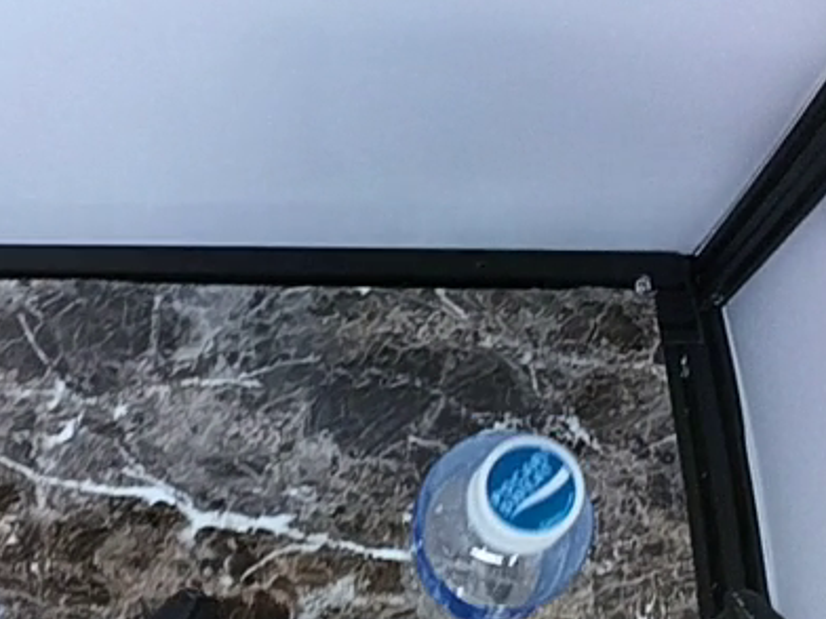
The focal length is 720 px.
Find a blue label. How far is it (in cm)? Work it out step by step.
Location: (529, 483)
Endpoints: (500, 457), (564, 521)
Size in the image = sqrt((564 - 500)^2 + (521 - 457)^2) = 91 px
True size: about 2.5 cm
Depth = focal length * true size / size in the image = 720 * 2.5 / 91 = 19.8 cm
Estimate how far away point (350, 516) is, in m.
0.373
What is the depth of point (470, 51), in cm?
32.7
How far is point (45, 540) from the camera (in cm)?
33.8
